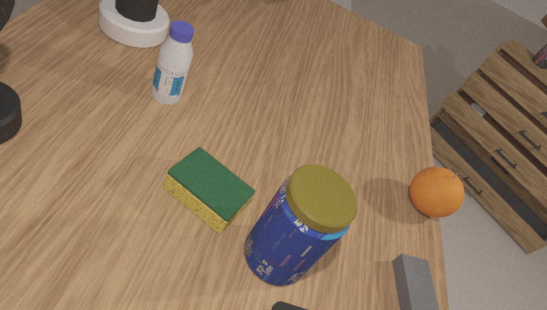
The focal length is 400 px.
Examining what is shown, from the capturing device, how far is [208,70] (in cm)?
67.2

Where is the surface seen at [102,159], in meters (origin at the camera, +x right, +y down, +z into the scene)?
(-0.207, 0.006, 0.484)

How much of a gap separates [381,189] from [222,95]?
299 mm

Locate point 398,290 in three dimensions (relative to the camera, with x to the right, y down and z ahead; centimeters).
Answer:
(16.4, 17.7, 52.3)

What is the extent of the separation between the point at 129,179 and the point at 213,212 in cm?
11.1

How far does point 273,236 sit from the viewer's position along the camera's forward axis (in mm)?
410

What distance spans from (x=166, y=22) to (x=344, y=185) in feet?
1.39

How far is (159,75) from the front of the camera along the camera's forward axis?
551 mm

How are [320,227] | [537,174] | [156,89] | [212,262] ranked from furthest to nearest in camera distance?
1. [537,174]
2. [156,89]
3. [212,262]
4. [320,227]

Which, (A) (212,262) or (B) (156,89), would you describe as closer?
(A) (212,262)

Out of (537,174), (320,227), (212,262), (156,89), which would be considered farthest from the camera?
(537,174)

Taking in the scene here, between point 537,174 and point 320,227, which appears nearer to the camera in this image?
point 320,227

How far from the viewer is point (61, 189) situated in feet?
1.45

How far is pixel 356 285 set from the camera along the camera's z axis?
50.6cm

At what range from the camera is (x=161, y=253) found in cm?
43.7

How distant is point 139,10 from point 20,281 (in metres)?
0.42

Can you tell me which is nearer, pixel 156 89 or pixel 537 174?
pixel 156 89

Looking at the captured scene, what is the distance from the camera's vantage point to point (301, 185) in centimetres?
39.0

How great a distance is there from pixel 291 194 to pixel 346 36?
2.201ft

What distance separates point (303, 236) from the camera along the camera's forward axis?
1.258 feet

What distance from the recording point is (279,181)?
0.57 m

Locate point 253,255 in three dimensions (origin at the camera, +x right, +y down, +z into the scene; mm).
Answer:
(-22, 113, 448)

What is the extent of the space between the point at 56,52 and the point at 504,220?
1.85 m
